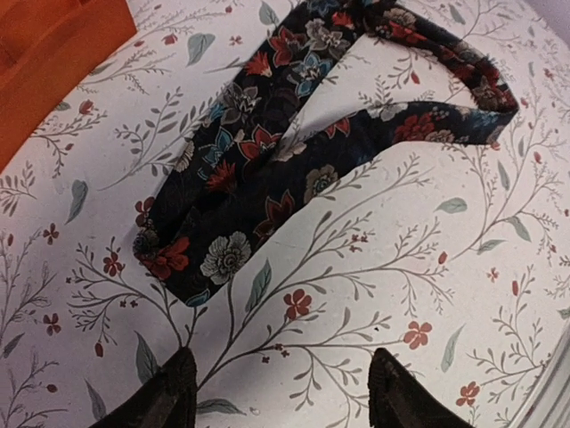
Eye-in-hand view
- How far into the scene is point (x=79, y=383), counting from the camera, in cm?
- 13.0cm.
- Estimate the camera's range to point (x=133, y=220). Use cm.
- 15.6cm.
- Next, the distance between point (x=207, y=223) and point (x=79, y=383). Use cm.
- 12.8cm.
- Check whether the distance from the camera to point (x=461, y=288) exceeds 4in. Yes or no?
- Yes.
